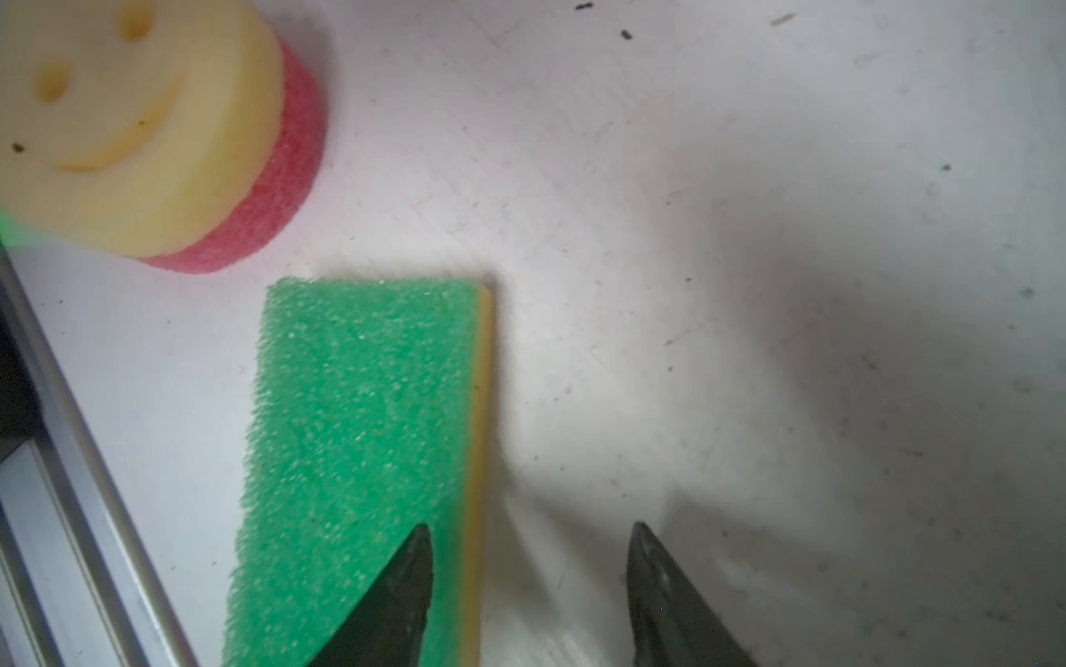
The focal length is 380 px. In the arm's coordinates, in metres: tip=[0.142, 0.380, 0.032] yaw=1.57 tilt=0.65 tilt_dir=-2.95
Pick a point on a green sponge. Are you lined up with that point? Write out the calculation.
Green sponge: pixel (364, 462)
Going straight down, the gripper lands at: (538, 513)
Offset right in the picture ≈ -0.048 m
Offset up in the picture ≈ 0.017 m
Picture right, in the arm's axes = (cos(yaw), sin(yaw)) = (cos(1.57), sin(1.57)) = (0.001, 1.000)
Picture up, in the arm's axes = (-sin(yaw), cos(yaw)) = (-1.000, 0.001)
Move = offset right × picture right + offset up × picture up = -0.048 × (0.001, 1.000) + 0.017 × (-1.000, 0.001) = (-0.017, -0.048) m
New position = tip + move = (0.142, 0.380) + (-0.017, -0.048) = (0.125, 0.332) m
Length of the move = √((-0.017)² + (-0.048)²) = 0.051 m
Lined up (within 0.02 m)? 0.051 ≥ 0.02, so no
